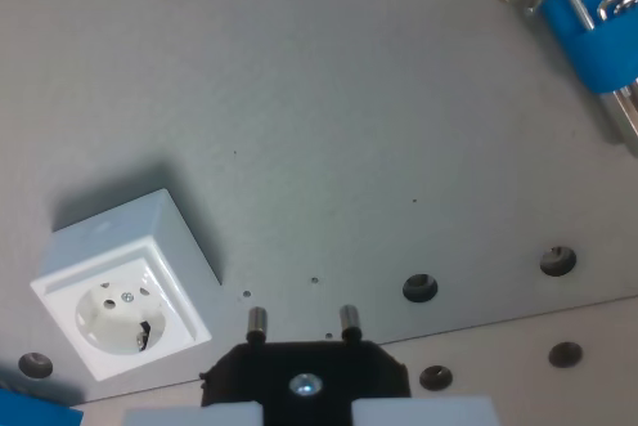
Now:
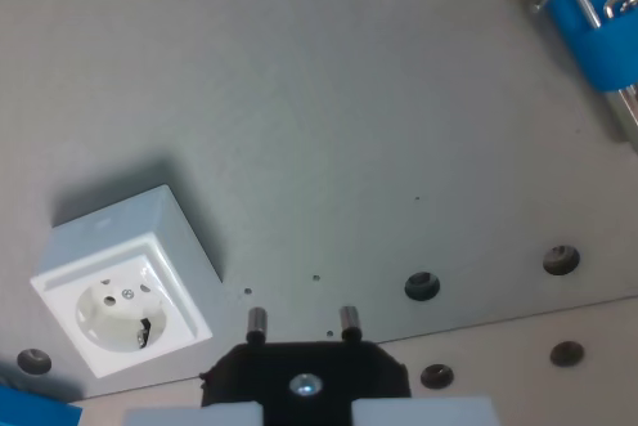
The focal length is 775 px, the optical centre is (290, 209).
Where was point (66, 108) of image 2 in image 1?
[65, 113]
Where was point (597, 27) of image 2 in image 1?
[591, 29]
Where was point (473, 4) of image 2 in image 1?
[468, 7]
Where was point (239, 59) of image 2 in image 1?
[237, 64]
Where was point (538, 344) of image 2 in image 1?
[536, 345]
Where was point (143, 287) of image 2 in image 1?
[142, 290]
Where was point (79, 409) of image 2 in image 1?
[80, 413]
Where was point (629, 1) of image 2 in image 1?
[622, 3]
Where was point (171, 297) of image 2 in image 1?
[170, 300]
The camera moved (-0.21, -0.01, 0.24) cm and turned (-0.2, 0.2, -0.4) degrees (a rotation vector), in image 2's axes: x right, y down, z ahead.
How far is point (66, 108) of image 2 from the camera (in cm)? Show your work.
Match in image 1: (65, 113)
Lens distortion: small
With the camera's turn undone = (65, 113) rotated by (0.2, -0.2, 0.4) degrees = (63, 109)
Parallax in x = 63 - 66 = -3 px, too small to triangulate
Depth by eye ≈ 34.9 cm
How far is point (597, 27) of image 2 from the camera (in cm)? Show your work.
Match in image 1: (591, 29)
Lens distortion: small
With the camera's turn undone = (591, 29) rotated by (0.2, -0.2, 0.4) degrees = (589, 28)
Parallax in x = 589 - 597 = -8 px, too small to triangulate
Depth by eye ≈ 30.6 cm
